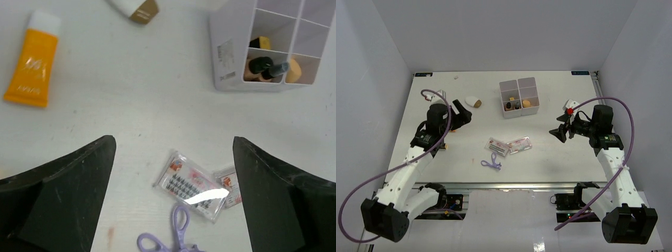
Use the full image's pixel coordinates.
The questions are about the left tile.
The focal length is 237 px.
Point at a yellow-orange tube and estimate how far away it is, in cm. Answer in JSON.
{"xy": [33, 67], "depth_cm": 27.5}
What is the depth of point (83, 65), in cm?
31.9
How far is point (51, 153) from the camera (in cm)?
29.1
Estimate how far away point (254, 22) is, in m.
0.38
